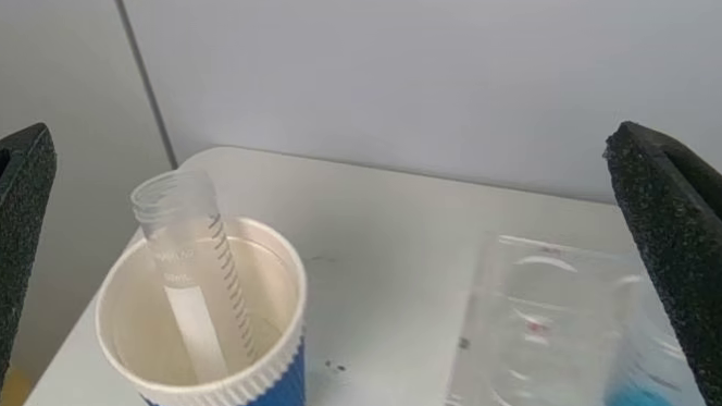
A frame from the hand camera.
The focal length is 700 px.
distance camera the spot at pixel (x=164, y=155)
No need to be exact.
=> roughly 52 centimeters
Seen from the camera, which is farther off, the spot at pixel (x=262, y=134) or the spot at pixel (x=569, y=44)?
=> the spot at pixel (x=262, y=134)
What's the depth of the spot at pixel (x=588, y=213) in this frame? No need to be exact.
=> roughly 40 centimeters
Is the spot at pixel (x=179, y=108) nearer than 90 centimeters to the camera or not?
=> yep
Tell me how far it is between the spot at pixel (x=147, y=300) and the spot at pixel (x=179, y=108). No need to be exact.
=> roughly 22 centimeters
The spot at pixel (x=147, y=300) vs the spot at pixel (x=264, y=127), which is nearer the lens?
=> the spot at pixel (x=147, y=300)
